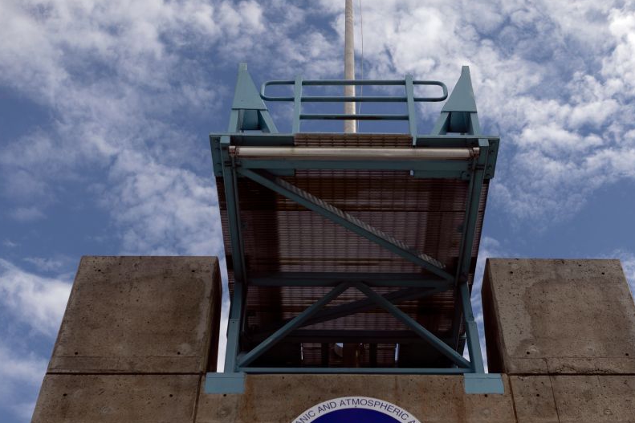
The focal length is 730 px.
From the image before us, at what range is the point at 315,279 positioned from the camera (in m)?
11.4

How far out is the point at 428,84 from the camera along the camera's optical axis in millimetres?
10877

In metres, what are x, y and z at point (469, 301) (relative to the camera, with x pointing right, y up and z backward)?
(2.27, -1.35, -10.86)

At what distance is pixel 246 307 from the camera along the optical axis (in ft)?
37.5

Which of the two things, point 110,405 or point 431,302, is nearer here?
point 110,405

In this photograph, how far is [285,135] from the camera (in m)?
9.63

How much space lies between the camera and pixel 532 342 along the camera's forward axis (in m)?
9.38

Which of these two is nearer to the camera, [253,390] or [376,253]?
[253,390]

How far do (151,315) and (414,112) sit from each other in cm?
450

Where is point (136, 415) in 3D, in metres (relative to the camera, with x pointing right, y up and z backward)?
(-2.14, -2.42, -8.77)

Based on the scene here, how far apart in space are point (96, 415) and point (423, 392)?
3.92 metres

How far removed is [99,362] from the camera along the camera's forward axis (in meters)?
9.30

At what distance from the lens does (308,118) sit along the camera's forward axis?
33.5ft

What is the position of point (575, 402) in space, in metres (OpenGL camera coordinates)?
(3.16, -2.34, -8.76)

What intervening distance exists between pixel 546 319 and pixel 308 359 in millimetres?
5266

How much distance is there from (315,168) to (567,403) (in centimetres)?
432

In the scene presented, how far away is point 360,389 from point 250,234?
3.01m

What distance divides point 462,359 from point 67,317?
539cm

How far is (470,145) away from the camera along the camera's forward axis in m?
9.60

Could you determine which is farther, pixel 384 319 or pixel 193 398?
pixel 384 319

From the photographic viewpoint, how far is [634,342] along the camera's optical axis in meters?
9.34
